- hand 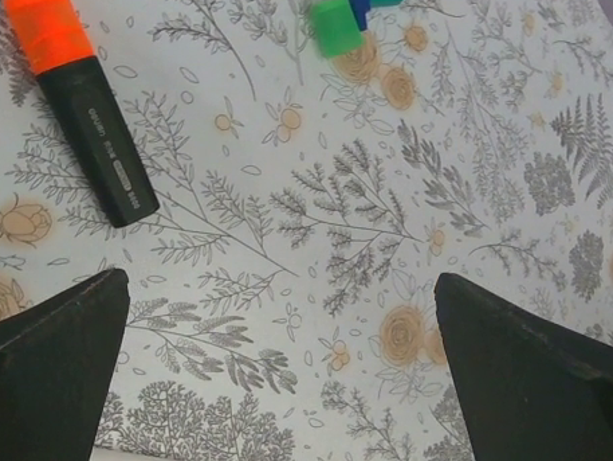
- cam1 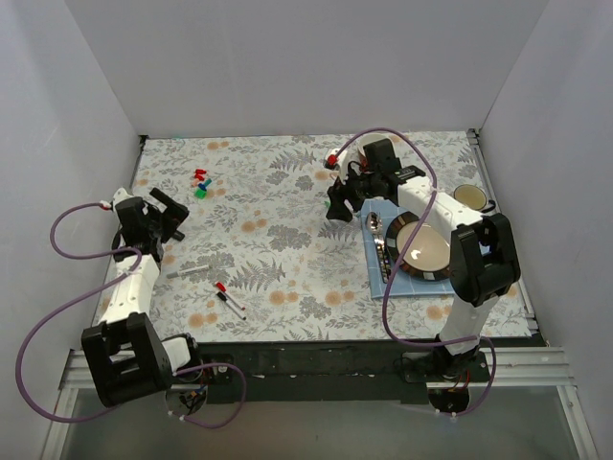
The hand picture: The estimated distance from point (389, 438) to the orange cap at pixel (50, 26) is 299mm.
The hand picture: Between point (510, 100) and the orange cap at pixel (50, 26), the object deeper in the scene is point (510, 100).
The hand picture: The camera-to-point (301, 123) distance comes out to 298mm.
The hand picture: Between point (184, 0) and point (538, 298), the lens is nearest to point (184, 0).
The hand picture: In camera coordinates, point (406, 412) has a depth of 348mm.
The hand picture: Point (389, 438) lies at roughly 340mm from the camera.
